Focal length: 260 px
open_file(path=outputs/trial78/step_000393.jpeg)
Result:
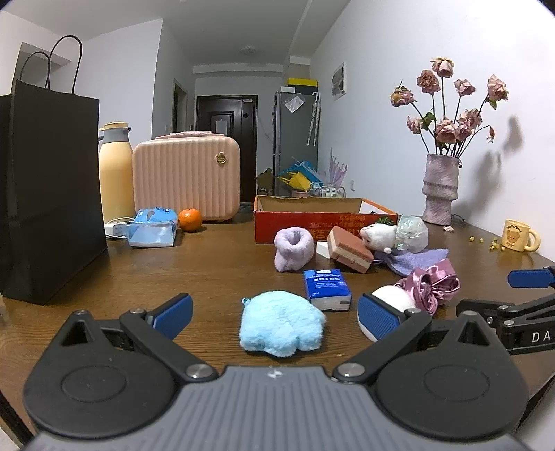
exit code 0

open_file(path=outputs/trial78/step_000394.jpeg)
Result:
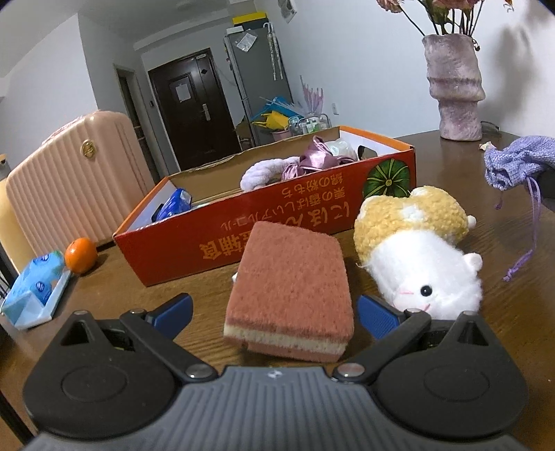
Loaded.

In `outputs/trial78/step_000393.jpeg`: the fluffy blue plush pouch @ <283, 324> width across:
8.3 cm
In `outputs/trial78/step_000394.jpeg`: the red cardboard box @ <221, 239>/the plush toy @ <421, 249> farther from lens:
the red cardboard box
